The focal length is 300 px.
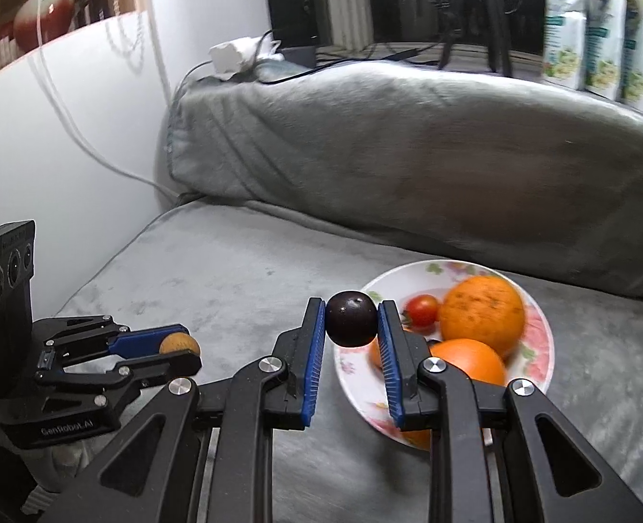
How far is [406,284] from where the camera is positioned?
10.64 inches

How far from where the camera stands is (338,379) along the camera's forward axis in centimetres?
23.5

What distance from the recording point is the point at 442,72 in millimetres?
217

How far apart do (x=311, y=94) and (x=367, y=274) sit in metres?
0.20

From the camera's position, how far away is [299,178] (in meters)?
0.36

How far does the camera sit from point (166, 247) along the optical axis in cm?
42.2

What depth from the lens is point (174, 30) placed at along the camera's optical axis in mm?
367

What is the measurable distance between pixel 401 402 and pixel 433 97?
0.796 feet

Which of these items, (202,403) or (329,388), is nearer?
(202,403)

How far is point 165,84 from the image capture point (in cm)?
41.4

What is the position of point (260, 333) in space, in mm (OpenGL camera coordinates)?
(-61, -72, -284)

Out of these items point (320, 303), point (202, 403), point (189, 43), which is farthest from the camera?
point (189, 43)

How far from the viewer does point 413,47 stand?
0.79 metres

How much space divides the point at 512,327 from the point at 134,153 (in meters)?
0.58

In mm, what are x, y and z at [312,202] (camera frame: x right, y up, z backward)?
(-12, 77, -383)

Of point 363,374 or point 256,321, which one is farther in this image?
point 256,321

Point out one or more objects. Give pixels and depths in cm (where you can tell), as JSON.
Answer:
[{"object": "dark plum", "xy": [350, 319], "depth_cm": 11.6}, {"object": "packets", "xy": [610, 25]}, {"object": "small orange fruit", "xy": [375, 353]}, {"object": "plate", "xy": [540, 314], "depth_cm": 19.9}]

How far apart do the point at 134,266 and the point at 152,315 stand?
0.427 ft
